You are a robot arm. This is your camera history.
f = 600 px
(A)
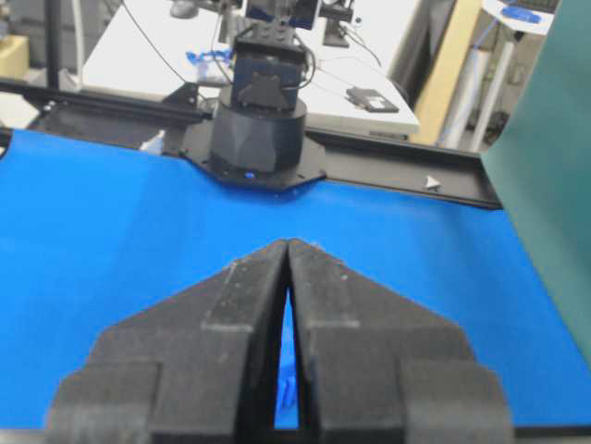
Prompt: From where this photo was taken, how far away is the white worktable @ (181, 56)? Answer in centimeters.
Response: 121.4 cm

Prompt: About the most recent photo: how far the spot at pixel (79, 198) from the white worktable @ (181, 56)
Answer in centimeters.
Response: 60.8 cm

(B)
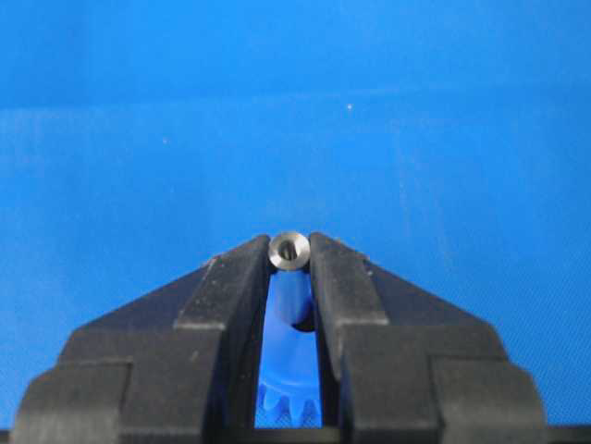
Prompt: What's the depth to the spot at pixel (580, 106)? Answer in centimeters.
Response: 29.1 cm

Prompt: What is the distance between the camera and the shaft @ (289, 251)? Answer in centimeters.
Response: 15.6 cm

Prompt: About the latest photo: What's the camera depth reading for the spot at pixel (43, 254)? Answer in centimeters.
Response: 25.7 cm

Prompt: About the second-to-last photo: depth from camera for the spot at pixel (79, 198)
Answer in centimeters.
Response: 68.9 cm

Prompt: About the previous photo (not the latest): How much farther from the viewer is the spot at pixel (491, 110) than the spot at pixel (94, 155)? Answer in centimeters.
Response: 178.6 cm

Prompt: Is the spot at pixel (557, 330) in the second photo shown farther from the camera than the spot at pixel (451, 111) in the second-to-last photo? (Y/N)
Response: N

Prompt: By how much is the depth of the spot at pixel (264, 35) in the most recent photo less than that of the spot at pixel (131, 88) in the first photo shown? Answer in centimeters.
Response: 70.5 cm

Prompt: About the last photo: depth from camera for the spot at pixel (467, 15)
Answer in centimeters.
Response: 32.0 cm

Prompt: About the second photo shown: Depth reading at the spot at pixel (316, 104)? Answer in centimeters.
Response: 29.4 cm

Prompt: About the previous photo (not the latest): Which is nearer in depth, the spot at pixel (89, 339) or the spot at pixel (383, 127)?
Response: the spot at pixel (89, 339)

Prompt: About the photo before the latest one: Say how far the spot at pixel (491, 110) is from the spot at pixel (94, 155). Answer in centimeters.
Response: 213.1 cm

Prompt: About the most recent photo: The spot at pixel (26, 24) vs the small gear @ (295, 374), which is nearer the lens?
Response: the small gear @ (295, 374)

